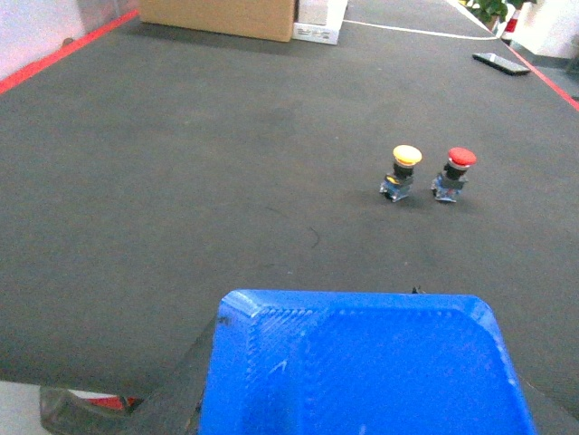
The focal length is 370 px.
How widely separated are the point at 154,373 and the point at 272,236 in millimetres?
217

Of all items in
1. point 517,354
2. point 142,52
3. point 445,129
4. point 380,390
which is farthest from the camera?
point 142,52

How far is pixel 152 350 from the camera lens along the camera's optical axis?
364mm

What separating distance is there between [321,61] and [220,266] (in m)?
0.80

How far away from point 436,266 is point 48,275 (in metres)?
0.47

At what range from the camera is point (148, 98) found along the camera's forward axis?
0.76 m

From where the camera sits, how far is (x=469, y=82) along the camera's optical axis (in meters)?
1.02

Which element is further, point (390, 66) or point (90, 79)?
point (390, 66)

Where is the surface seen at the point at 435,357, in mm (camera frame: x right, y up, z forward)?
(24, -23, 64)

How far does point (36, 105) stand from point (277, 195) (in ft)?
1.71

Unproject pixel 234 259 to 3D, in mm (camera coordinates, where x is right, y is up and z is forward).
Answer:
(-78, -42, 454)

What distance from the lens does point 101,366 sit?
352 mm

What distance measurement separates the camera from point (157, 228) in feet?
1.58

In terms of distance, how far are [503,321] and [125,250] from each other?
1.514 ft

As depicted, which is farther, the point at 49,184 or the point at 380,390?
the point at 49,184

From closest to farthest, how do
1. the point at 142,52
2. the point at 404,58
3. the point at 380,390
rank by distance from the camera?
the point at 380,390 < the point at 142,52 < the point at 404,58

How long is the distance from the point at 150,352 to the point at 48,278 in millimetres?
159

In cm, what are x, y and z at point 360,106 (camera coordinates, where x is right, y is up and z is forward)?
(14.4, 27.2, 83.1)

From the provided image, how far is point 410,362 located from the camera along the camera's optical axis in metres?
0.06

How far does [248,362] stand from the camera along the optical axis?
63 millimetres

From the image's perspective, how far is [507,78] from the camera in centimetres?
108.1

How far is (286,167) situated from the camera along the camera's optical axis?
0.61 m

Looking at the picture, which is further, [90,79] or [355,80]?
[355,80]
